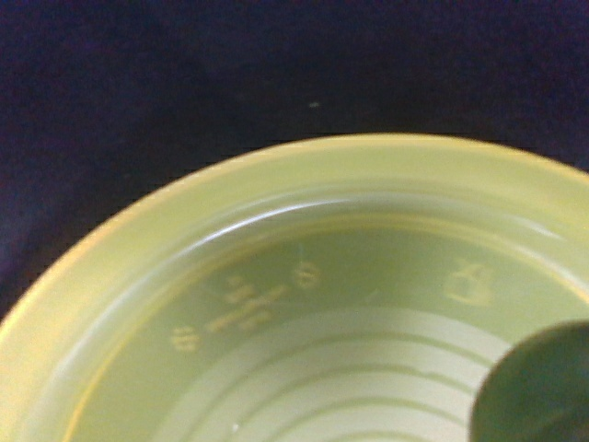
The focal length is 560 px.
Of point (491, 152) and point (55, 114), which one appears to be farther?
point (55, 114)

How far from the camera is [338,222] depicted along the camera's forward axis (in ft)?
0.416

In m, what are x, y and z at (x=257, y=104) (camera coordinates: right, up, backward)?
(-0.009, 0.027, -0.129)

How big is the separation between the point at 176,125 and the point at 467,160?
0.065m

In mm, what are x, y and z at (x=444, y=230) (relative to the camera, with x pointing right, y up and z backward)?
(34, -2, -126)

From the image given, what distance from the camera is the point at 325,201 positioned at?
12.5 centimetres

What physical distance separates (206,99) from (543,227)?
0.079 meters

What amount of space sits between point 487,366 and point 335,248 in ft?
0.139

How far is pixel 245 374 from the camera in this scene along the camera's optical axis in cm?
12.7

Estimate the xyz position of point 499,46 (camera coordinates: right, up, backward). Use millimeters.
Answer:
(46, 40, -128)

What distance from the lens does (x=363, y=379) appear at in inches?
4.97

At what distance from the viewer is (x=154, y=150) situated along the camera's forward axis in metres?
0.129

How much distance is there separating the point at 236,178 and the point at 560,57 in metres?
0.079

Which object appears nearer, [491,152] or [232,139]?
[491,152]

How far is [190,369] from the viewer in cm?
12.8

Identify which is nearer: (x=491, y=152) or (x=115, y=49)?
(x=491, y=152)

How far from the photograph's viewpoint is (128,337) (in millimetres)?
128

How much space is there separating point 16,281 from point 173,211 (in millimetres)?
43

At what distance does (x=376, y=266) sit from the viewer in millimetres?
127

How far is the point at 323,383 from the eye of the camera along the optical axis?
12.7 cm

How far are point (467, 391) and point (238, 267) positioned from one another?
0.190 feet
